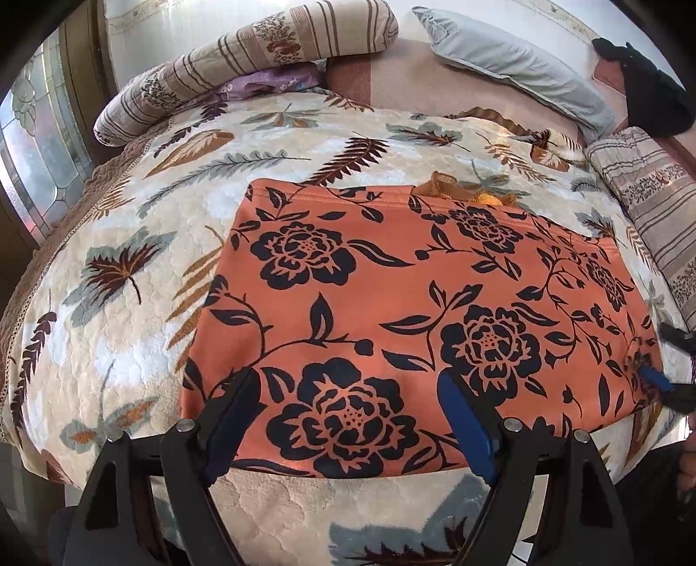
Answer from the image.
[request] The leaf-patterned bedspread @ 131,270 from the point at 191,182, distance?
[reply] About 0.15 metres
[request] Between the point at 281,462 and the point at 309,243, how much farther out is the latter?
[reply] About 0.08 metres
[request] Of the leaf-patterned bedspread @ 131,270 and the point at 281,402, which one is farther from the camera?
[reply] The leaf-patterned bedspread @ 131,270
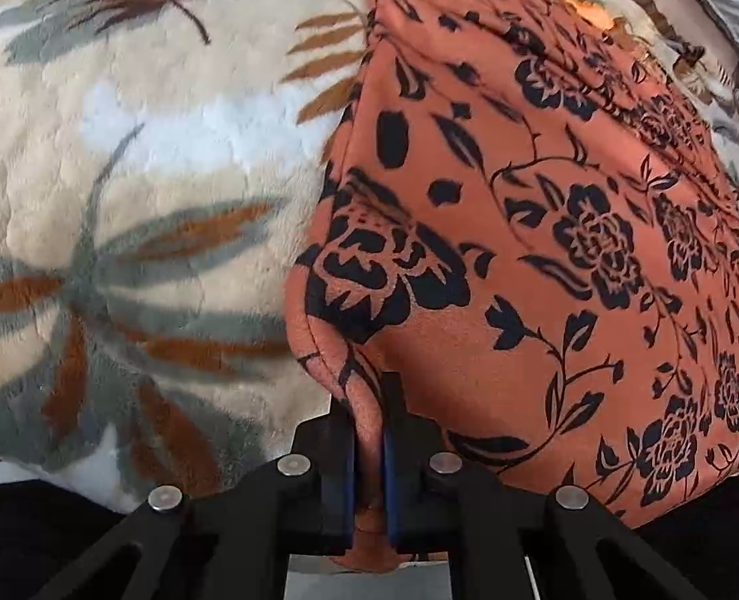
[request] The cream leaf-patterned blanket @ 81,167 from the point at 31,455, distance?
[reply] About 0.12 metres
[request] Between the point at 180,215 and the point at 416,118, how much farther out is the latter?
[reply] About 0.03 metres
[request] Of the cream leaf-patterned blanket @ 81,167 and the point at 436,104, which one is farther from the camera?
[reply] The point at 436,104
